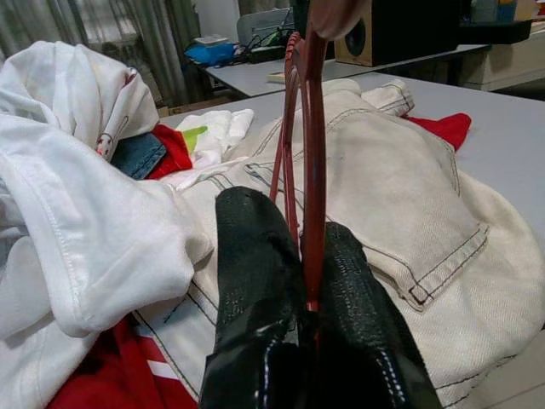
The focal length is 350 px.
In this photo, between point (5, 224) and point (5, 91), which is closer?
point (5, 224)

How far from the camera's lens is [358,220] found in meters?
0.20

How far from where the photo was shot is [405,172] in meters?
0.22

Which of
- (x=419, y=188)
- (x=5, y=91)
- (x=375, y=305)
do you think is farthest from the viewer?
(x=5, y=91)

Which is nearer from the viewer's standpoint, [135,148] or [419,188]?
[419,188]

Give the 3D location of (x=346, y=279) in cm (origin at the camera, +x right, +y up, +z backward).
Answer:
(1.4, -1.5, -6.6)

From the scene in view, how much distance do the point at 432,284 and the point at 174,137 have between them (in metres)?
0.30

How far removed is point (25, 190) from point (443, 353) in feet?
0.72

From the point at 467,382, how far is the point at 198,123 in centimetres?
52.4

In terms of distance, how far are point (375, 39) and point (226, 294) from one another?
93.0 cm

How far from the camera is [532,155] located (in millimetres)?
363

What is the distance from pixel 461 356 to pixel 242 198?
123 mm

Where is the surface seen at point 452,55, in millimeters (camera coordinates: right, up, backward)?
(466, 376, -909)

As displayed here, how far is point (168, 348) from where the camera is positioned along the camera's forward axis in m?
0.18

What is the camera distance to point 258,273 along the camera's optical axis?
6.4 centimetres

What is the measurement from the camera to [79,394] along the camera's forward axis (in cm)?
16.7

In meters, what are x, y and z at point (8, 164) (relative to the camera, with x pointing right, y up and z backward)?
(-0.150, 0.019, -0.194)

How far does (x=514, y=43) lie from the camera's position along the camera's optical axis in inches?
35.01

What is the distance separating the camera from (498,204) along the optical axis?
9.97 inches

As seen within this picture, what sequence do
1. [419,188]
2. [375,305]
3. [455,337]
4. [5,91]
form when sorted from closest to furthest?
[375,305]
[455,337]
[419,188]
[5,91]

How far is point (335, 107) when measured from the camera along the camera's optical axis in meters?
0.31

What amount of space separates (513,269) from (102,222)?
0.22 metres

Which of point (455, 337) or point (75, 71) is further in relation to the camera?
point (75, 71)
